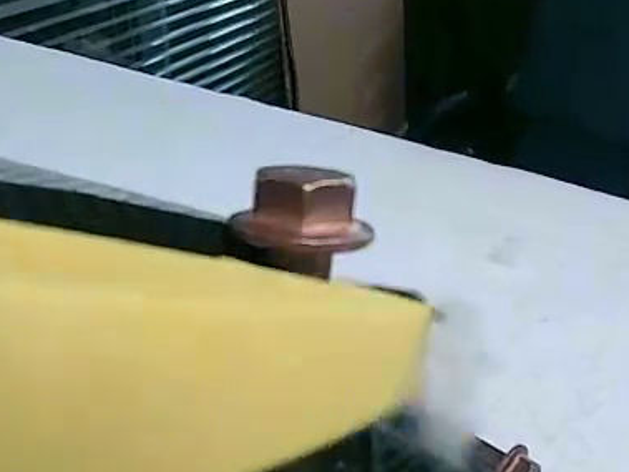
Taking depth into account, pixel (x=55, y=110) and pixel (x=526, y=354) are 0.35 m apart.
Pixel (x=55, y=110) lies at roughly 0.50 m from the camera.
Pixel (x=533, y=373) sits 0.29 m from the camera.
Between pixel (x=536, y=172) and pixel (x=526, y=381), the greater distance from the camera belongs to pixel (x=536, y=172).
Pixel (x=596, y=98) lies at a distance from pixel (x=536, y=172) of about 0.06 m.
